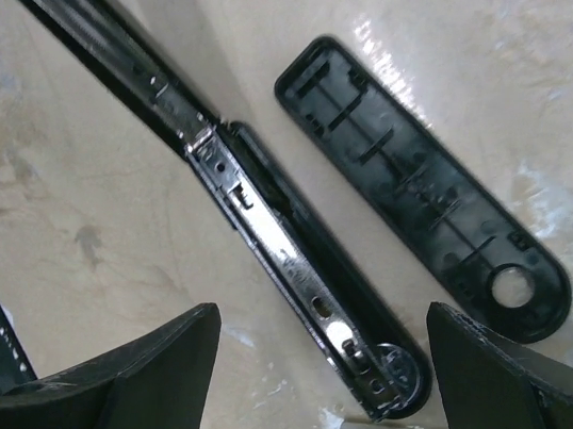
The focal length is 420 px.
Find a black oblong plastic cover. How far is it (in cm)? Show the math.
Pixel: (439, 210)
Opposite edges: (290, 64), (555, 329)
Apparent size = sqrt((555 - 290)**2 + (329 - 64)**2) = 375 px
Real size ~ 16.0 cm
Distance from the camera = focal length * real size / apparent size = 420 * 16.0 / 375 = 17.9 cm
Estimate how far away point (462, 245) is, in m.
0.18
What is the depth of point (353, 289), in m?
0.17
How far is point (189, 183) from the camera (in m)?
0.20
